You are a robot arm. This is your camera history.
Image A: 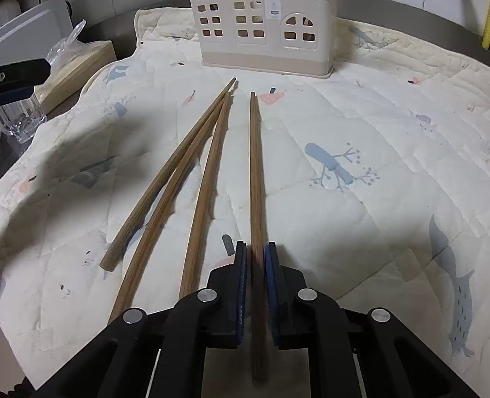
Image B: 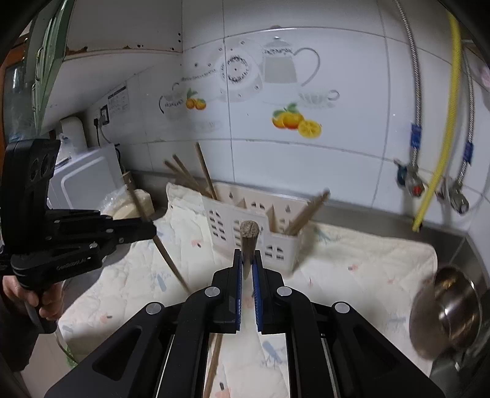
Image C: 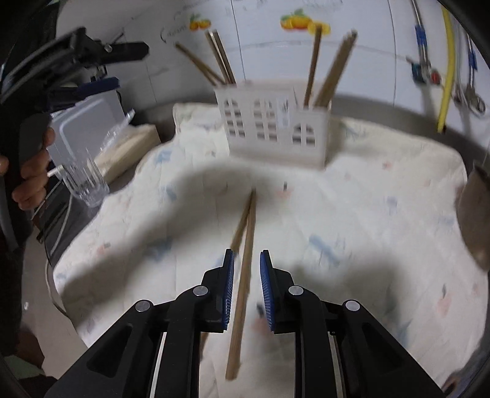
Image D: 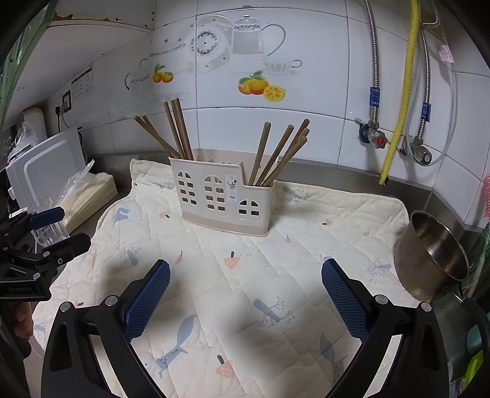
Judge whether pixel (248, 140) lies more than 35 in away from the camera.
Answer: no
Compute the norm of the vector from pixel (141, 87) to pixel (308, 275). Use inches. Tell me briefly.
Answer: The distance of pixel (141, 87) from pixel (308, 275) is about 23.0 in.
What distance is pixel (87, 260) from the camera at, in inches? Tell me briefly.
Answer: Looking through the camera, pixel (87, 260) is about 10.8 in away.
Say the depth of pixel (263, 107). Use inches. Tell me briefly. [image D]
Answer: Pixel (263, 107) sits 14.2 in from the camera.
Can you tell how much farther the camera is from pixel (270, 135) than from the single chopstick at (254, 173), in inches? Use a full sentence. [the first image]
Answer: The extra depth of pixel (270, 135) over the single chopstick at (254, 173) is 1.1 in.
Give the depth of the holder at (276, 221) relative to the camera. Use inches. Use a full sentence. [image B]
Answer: Looking through the camera, the holder at (276, 221) is about 14.2 in away.
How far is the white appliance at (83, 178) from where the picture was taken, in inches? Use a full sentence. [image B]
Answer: The z-distance from the camera to the white appliance at (83, 178) is 16.8 in.
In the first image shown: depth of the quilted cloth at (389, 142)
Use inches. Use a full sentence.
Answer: Measured from the camera, the quilted cloth at (389, 142) is 7.0 in away.
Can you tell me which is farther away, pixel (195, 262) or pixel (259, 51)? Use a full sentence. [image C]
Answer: Out of pixel (195, 262) and pixel (259, 51), the one further from the camera is pixel (259, 51).
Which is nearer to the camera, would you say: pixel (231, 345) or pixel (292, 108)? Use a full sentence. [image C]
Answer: From the camera's viewpoint, the closer of pixel (231, 345) and pixel (292, 108) is pixel (231, 345).
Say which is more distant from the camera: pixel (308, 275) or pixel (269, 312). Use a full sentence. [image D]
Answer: Between pixel (308, 275) and pixel (269, 312), the one lying at greater depth is pixel (308, 275).
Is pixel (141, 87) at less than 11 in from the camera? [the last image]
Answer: no
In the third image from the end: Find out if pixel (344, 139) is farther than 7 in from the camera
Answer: yes
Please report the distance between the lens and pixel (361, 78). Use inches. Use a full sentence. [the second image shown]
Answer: From the look of it, pixel (361, 78) is 9.0 in from the camera.
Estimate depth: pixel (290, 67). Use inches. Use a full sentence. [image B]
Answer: From where the picture was taken, pixel (290, 67) is about 10.9 in away.
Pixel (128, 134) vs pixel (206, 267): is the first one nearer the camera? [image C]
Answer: no
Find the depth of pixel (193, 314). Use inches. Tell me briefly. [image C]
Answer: The z-distance from the camera to pixel (193, 314) is 2.4 in.
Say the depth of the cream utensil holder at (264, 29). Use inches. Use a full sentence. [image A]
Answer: Measured from the camera, the cream utensil holder at (264, 29) is 9.3 in away.
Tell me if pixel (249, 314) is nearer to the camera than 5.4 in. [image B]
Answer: no
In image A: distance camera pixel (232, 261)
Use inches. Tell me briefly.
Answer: From the lens, pixel (232, 261) is about 5.1 in away.
